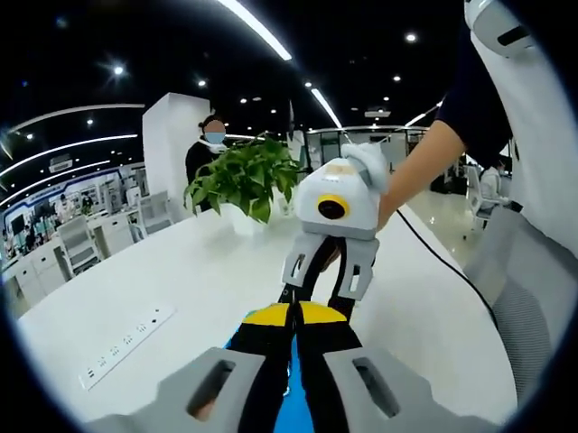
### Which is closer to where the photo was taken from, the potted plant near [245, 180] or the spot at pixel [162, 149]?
The nearer one is the potted plant near [245, 180].

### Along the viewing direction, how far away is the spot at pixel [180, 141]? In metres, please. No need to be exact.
It's roughly 2.59 m from the lens.

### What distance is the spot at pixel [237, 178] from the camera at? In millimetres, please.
Looks like 535 mm.

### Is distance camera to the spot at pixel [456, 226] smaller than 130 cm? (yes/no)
no

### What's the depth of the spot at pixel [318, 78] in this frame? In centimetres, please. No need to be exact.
324 cm from the camera.

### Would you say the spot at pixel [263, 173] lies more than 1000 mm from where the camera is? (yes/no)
no

